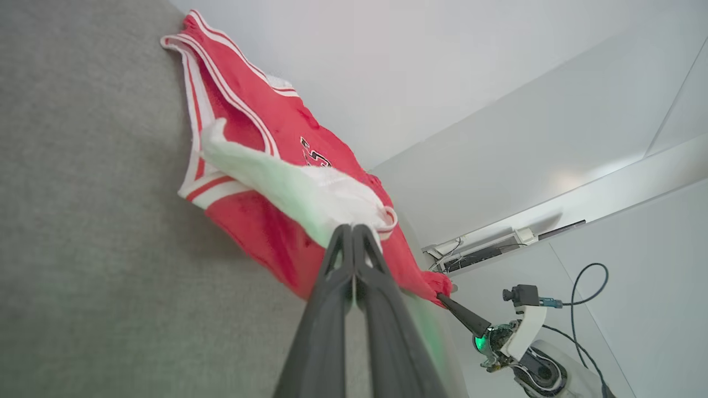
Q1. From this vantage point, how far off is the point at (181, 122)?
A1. 20.6 cm

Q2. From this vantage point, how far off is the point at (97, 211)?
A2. 13.1 cm

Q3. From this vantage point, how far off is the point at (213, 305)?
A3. 16.1 cm

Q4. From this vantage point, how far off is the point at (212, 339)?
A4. 15.1 cm

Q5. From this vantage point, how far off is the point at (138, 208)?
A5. 14.9 cm

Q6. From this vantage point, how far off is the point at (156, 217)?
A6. 15.5 cm

